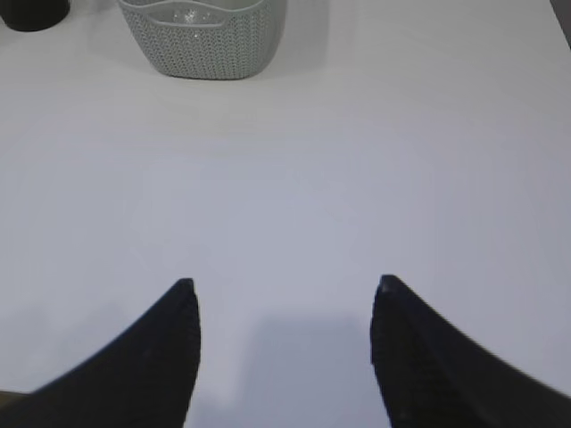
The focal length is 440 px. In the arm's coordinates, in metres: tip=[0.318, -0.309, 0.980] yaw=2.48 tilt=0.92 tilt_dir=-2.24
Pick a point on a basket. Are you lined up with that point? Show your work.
Basket: at (203, 36)
Where the gripper would land if it went straight down: (273, 376)
Gap right in the picture ≈ -0.065 m
Gap up in the picture ≈ 0.297 m
Picture right, in the arm's axes = (cos(yaw), sin(yaw)) = (cos(2.48), sin(2.48)) = (-0.789, 0.614)
Picture up, in the arm's axes = (-sin(yaw), cos(yaw)) = (-0.614, -0.789)
Move = gap right × picture right + gap up × picture up = -0.065 × (-0.789, 0.614) + 0.297 × (-0.614, -0.789) = (-0.131, -0.274) m
Target = tip + move = (0.318, -0.309) + (-0.131, -0.274) = (0.187, -0.583) m
Distance to move = √((-0.131)² + (-0.274)²) = 0.304 m
Lined up (within 0.02 m)? 0.304 ≥ 0.02, so no
